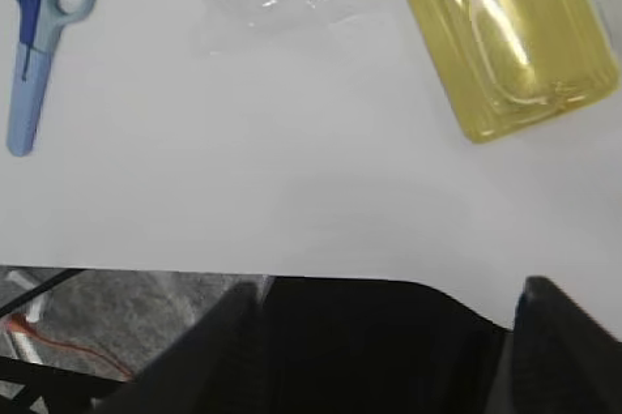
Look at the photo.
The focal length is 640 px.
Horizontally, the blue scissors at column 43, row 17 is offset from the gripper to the left.
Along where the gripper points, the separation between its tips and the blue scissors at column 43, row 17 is 24.8 centimetres.
